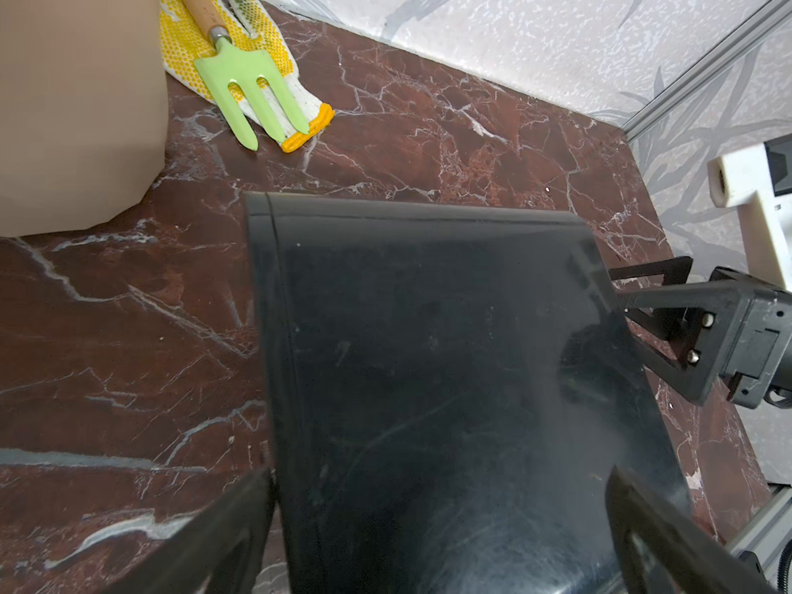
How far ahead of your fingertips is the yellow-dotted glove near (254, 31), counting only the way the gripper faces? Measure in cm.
36.4 cm forward.
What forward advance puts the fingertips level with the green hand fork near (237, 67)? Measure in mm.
About 312 mm along the axis.
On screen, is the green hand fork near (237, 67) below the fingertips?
No.
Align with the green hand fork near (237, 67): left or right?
Going by the photo, left.
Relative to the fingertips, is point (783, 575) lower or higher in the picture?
Point (783, 575) is lower in the picture.
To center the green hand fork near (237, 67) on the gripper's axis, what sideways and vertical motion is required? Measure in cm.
It's 19.0 cm left and 12.7 cm up in the gripper's frame.
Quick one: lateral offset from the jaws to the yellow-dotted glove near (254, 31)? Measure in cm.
Approximately 19.2 cm left.
